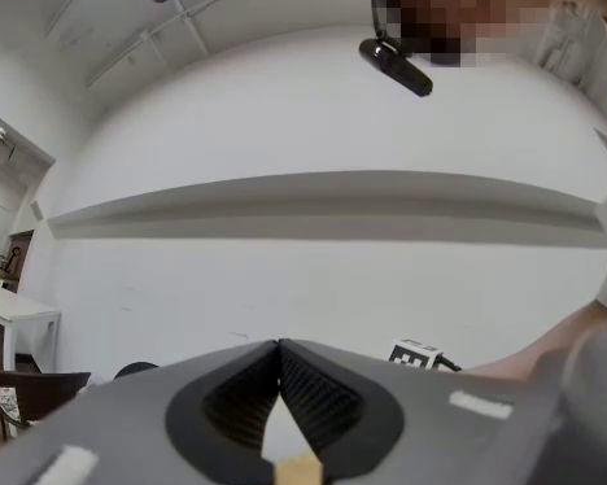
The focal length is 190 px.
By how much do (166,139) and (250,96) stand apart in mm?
483

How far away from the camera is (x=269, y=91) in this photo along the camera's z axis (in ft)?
2.573

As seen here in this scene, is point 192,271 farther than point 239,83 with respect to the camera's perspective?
No

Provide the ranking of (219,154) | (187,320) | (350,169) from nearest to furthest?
(350,169), (187,320), (219,154)

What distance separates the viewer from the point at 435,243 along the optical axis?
0.609 m

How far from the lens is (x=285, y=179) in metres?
0.598

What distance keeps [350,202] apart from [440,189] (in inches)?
12.02

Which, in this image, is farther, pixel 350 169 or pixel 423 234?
pixel 423 234

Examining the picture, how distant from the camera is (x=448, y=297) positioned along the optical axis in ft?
1.792

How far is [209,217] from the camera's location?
0.755 metres

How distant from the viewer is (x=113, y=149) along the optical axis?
92.2 cm

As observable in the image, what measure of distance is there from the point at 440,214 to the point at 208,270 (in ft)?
2.850

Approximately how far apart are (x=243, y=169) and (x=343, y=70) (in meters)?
0.736

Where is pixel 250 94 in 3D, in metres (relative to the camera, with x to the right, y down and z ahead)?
(-0.232, -0.734, 0.801)

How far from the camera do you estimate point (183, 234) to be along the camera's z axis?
74.4 centimetres

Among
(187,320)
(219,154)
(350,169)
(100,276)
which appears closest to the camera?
(350,169)

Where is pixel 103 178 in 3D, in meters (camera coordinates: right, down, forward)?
(-1.230, -0.424, 0.808)

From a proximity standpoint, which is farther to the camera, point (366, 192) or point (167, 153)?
point (167, 153)

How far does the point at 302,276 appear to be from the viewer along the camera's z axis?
626 millimetres

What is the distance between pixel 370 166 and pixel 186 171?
2.176 ft

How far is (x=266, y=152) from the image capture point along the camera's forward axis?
0.624 metres

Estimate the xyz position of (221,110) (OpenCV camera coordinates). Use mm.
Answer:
(-376, -646, 786)

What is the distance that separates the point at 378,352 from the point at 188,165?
3.085 ft
